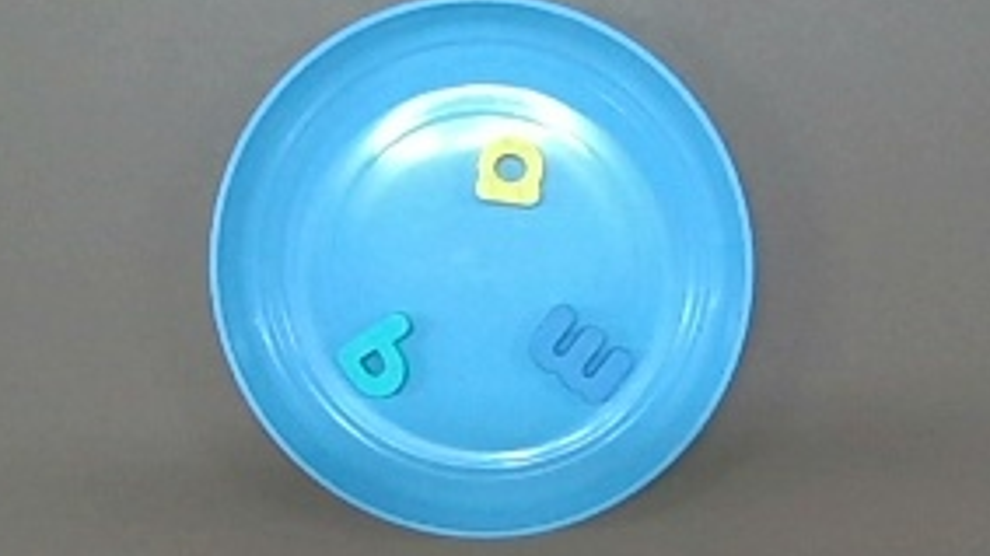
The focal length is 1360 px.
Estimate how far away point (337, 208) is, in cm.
50.6
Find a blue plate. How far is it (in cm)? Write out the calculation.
Pixel: (481, 232)
Edges: (211, 265), (750, 265)
Apparent size = 750 - 211 = 539 px
True size ~ 19.7 cm
Depth = focal length * true size / apparent size = 1360 * 19.7 / 539 = 49.7 cm
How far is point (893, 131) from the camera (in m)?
0.507
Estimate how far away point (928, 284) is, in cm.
51.8
